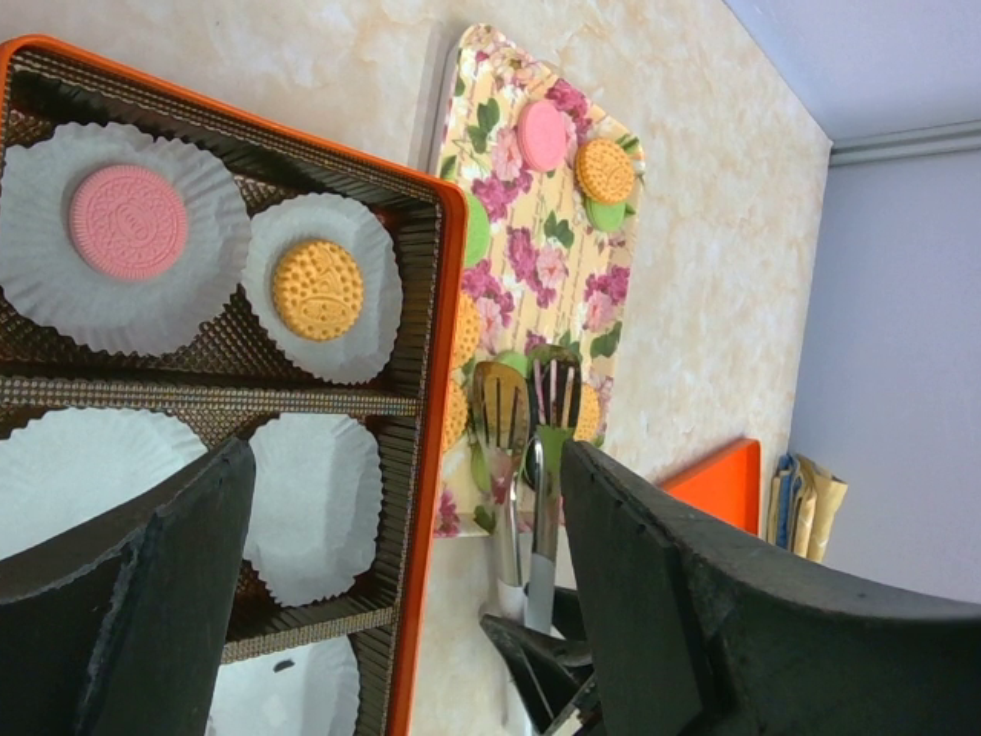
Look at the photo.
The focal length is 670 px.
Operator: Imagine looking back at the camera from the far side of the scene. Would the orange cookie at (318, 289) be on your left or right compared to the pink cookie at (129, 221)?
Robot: left
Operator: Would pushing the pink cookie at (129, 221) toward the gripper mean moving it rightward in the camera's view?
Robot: yes
